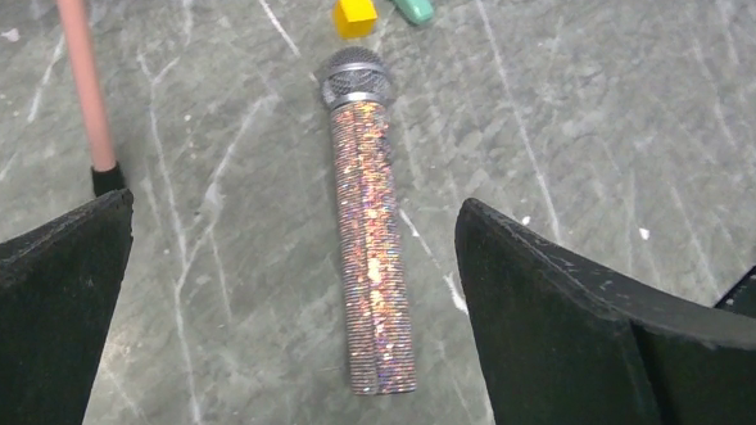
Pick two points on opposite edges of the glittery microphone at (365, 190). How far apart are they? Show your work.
Real span ~ 22.7 cm
Opposite edges: (353, 47), (382, 393)
Span in the image = sqrt((382 - 353)**2 + (393 - 47)**2) = 347 px
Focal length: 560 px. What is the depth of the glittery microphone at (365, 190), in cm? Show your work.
Depth = focal length * real span / span in the image = 560 * 22.7 / 347 = 36.6 cm
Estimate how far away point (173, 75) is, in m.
0.404
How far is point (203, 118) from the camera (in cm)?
39.6
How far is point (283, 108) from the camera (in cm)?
41.4
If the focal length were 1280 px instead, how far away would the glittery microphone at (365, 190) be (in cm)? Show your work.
Depth = focal length * real span / span in the image = 1280 * 22.7 / 347 = 83.7 cm
